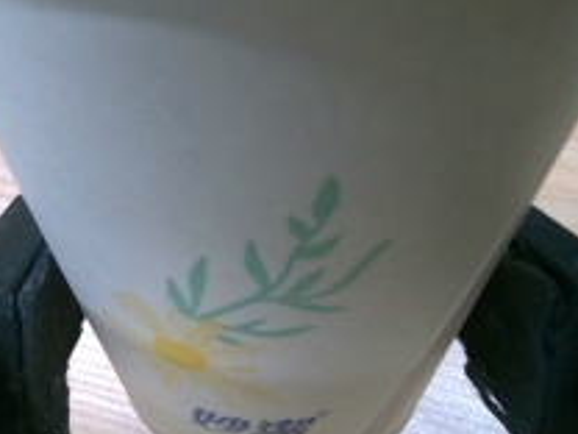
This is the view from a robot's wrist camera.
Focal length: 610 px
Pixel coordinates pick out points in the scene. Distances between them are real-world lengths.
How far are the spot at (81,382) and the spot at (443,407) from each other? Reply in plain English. Roughly 3.7 inches in a straight line.
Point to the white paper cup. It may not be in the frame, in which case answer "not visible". (276,148)
